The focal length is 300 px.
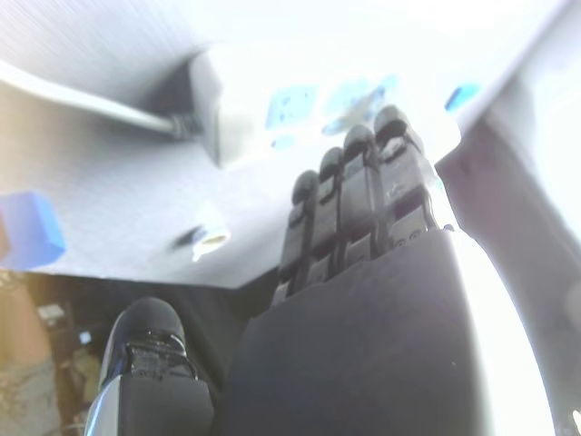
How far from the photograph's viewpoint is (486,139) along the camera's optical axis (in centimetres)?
62.3

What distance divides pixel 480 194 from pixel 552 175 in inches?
6.19

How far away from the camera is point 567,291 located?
1.967 feet

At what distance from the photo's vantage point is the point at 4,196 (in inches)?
6.43

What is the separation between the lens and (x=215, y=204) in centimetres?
30.8

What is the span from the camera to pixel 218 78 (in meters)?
0.143

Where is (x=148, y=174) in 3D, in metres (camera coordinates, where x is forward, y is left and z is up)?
(0.213, 0.116, 0.041)

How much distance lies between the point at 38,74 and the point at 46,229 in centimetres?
8.7

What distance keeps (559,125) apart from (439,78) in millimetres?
300

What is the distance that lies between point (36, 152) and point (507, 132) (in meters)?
0.686

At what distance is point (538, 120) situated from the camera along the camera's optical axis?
1.641 feet

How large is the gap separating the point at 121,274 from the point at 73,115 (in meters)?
0.232

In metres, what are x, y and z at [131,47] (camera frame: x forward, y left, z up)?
(0.132, 0.080, 0.082)

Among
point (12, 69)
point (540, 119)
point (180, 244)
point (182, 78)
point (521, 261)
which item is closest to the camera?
point (12, 69)

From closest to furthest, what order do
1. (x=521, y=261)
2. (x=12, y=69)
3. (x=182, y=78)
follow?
1. (x=12, y=69)
2. (x=182, y=78)
3. (x=521, y=261)

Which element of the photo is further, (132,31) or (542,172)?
(542,172)

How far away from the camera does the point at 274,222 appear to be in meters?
0.459

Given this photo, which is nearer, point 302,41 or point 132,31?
point 132,31

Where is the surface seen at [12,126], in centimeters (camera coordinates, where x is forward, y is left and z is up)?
(13.4, 13.8, 4.9)

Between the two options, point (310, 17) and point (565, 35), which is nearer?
point (310, 17)

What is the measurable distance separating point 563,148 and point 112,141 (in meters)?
0.634

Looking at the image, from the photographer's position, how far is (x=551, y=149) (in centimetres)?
51.4

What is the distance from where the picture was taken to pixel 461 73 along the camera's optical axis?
0.348 meters
